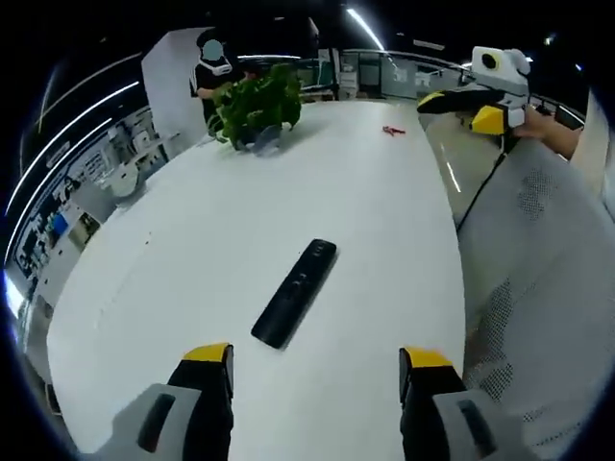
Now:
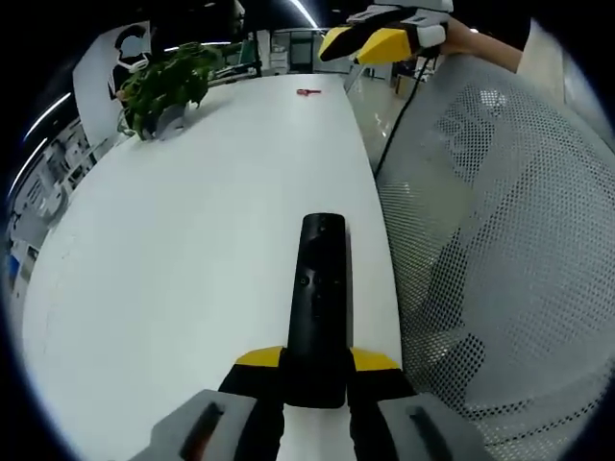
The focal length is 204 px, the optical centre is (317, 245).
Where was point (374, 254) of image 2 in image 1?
[452, 292]
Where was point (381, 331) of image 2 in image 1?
[451, 343]
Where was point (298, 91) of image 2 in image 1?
[384, 129]
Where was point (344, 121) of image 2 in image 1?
[430, 171]
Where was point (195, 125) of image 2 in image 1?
[292, 148]
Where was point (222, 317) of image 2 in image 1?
[351, 323]
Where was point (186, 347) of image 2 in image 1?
[317, 342]
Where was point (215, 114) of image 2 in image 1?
[310, 140]
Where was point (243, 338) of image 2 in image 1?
[366, 339]
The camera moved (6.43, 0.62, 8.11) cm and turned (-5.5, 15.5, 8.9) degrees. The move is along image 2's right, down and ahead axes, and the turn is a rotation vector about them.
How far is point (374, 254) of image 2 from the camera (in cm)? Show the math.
In image 1: (452, 292)
Lens distortion: too large to triangulate
Depth by eye: about 17.6 cm
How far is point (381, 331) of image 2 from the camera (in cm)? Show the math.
In image 1: (451, 343)
Lens distortion: too large to triangulate
Depth by eye: about 13.7 cm
